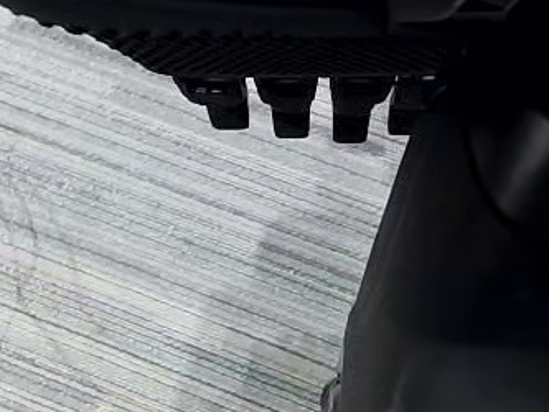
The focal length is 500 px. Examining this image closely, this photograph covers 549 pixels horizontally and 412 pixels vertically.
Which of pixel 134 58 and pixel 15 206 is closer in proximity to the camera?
pixel 134 58

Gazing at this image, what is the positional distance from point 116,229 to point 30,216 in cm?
8.9

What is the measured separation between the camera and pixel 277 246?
0.523 meters

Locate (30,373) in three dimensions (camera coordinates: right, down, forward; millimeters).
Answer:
(-246, 170, 549)

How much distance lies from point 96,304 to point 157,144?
0.578 feet

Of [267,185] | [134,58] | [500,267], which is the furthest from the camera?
[267,185]

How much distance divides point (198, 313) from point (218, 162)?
0.158 metres

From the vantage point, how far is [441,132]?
0.200ft

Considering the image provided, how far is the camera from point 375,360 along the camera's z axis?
0.076 m

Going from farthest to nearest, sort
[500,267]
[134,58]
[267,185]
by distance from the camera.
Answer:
[267,185] > [134,58] > [500,267]

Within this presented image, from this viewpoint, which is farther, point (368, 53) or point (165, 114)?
point (165, 114)

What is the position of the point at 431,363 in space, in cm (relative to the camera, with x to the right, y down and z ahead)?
(2.1, 2.1, 6.5)

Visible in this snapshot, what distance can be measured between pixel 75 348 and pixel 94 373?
1.28 inches

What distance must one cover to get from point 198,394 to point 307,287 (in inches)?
6.04

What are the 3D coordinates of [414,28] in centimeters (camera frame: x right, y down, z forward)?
(1.8, -2.2, 6.0)

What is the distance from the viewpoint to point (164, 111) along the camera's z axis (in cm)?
53.4

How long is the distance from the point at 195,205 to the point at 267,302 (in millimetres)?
126

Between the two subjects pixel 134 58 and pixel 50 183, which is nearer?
pixel 134 58

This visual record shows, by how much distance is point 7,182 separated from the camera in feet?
1.804

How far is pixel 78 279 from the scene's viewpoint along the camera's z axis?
0.546m

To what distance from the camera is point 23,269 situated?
1.805ft

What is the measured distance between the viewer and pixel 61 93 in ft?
1.785

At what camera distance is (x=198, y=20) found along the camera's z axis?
6.4 centimetres
